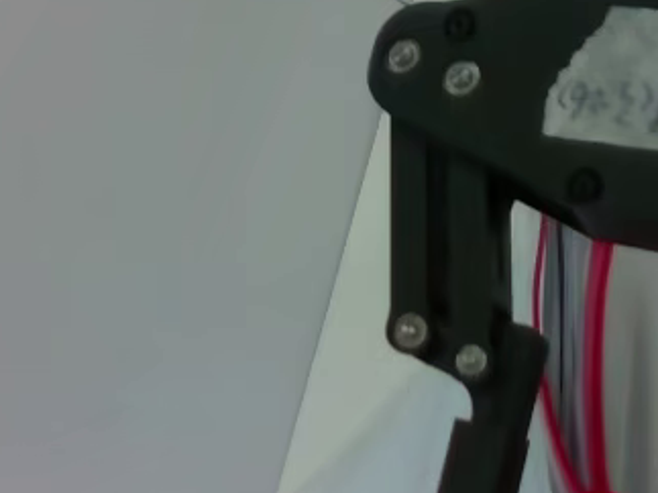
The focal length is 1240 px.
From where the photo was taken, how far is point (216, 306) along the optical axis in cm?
48.4

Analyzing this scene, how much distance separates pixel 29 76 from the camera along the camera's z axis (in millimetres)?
458

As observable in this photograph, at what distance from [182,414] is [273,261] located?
79mm

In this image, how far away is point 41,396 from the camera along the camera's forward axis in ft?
1.408

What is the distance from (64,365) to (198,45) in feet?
0.497

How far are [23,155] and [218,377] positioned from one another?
112 millimetres

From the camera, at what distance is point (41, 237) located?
0.444m

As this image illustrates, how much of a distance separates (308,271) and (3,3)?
0.162m

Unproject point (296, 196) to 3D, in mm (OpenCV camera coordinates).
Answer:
(-14, -21, 522)

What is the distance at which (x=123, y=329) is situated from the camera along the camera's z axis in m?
0.456

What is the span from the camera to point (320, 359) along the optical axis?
1.634 feet

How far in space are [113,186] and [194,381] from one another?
0.080 metres

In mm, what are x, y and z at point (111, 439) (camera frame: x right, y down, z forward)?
(-78, 69, 441)

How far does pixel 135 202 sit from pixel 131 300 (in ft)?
0.128

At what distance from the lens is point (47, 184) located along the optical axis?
1.480 ft

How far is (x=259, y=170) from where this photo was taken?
0.514m

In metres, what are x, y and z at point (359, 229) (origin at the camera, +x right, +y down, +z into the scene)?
(0.013, -0.007, 0.527)

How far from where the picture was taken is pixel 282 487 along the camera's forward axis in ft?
1.564
